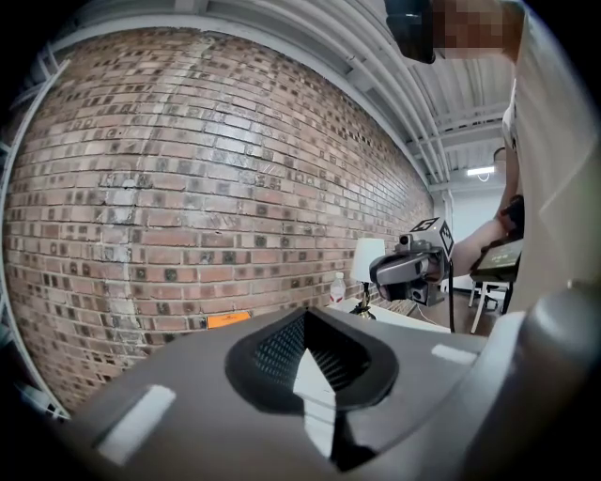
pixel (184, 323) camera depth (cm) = 36.4
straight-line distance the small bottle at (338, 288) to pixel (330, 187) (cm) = 50.5
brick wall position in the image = (188, 188)
